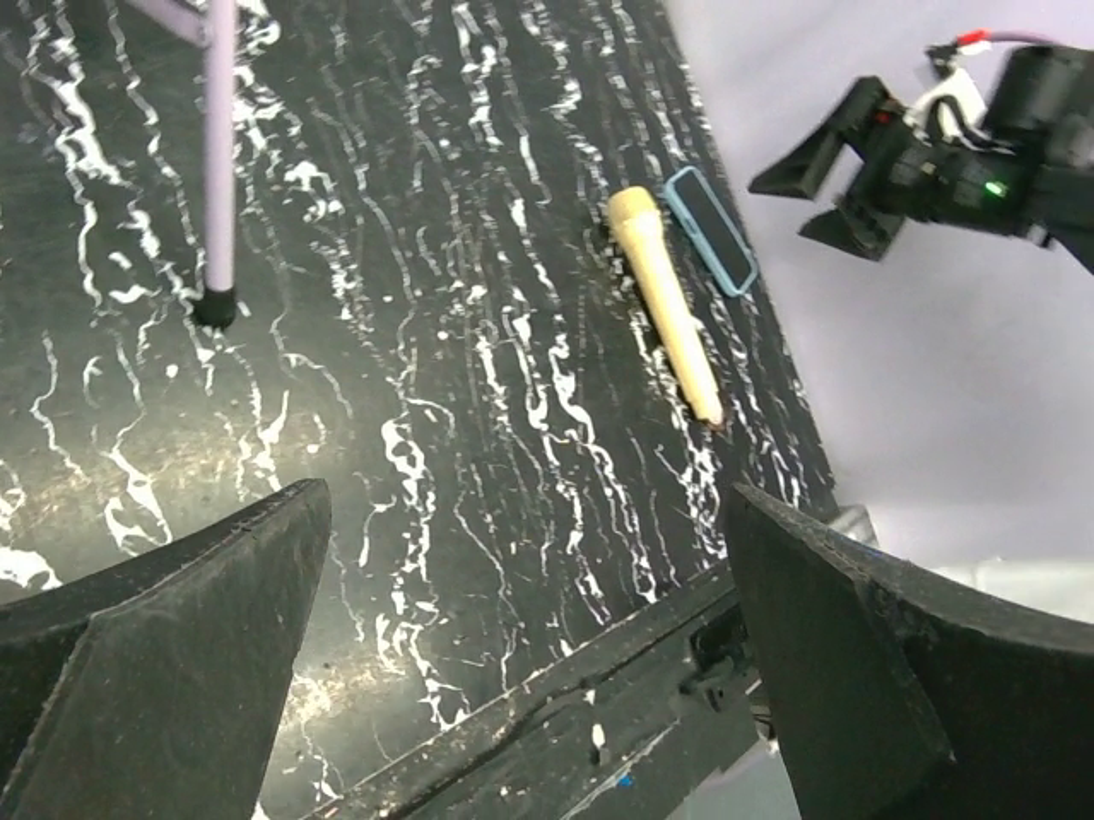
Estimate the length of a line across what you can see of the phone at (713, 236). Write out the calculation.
Real size: about 15.9 cm
Edges: (675, 173), (747, 290)
Size in pixels = sqrt((747 - 675)^2 + (290 - 173)^2) = 137 px
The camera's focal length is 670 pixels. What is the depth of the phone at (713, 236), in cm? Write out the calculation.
Distance = focal length * real size / size in pixels = 670 * 15.9 / 137 = 77.8 cm
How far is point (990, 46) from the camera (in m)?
0.66
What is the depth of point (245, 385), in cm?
39.9
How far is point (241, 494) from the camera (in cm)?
38.2
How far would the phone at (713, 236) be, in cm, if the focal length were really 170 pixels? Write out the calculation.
Distance = focal length * real size / size in pixels = 170 * 15.9 / 137 = 19.7 cm
